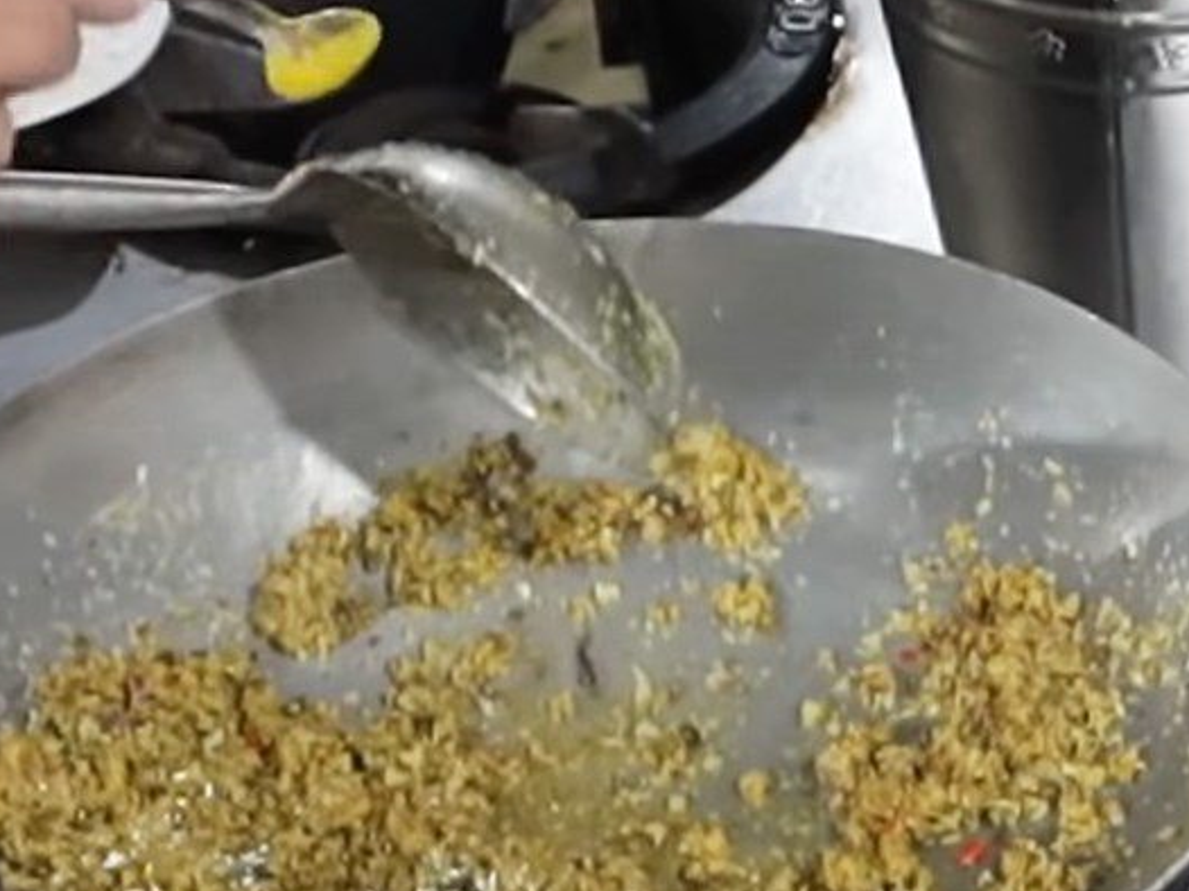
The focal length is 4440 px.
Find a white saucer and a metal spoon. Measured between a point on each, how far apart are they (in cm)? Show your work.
White saucer: at (105, 41), depth ~ 132.0 cm
Metal spoon: at (437, 272), depth ~ 118.4 cm
Gap in the image plane ~ 12.9 cm
Depth gap = 132.0 - 118.4 = 13.6 cm
Total distance = sqrt(gap in the image plane**2 + depth gap**2) = sqrt(12.9**2 + 13.6**2) = 18.7 cm
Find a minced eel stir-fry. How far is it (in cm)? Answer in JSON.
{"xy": [539, 831], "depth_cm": 113.5}
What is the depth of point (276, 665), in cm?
118.9
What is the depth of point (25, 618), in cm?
117.3
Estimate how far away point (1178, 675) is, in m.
1.102
